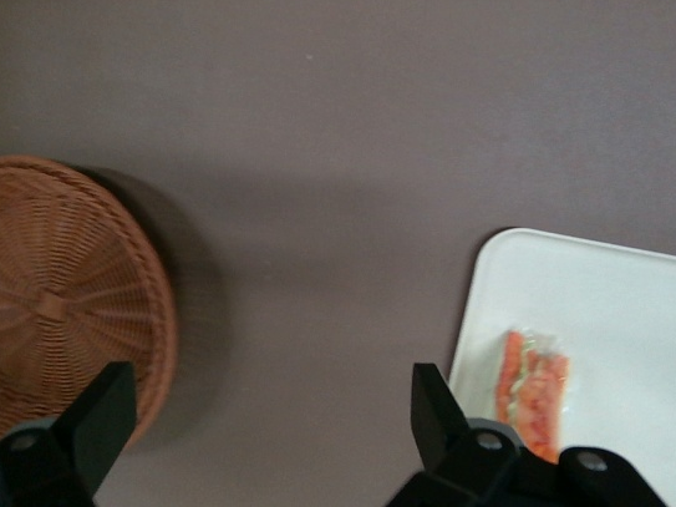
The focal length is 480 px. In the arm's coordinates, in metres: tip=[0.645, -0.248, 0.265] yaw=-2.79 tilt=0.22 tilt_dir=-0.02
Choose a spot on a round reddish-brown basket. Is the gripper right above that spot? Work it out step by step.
Round reddish-brown basket: at (40, 283)
Spot straight below the gripper: (358, 247)
Gap right in the picture ≈ -0.306 m
Gap up in the picture ≈ -0.038 m
Picture right, in the arm's axes = (cos(yaw), sin(yaw)) = (cos(-2.79), sin(-2.79)) = (-0.939, -0.344)
Picture up, in the arm's axes = (-sin(yaw), cos(yaw)) = (0.344, -0.939)
Move = gap right × picture right + gap up × picture up = -0.306 × (-0.939, -0.344) + (-0.038) × (0.344, -0.939) = (0.274, 0.141) m
Goal = tip + move = (0.645, -0.248) + (0.274, 0.141) = (0.919, -0.107) m
Distance to move = √(0.274² + 0.141²) = 0.308 m
Lined up (within 0.02 m)? 0.308 ≥ 0.02, so no
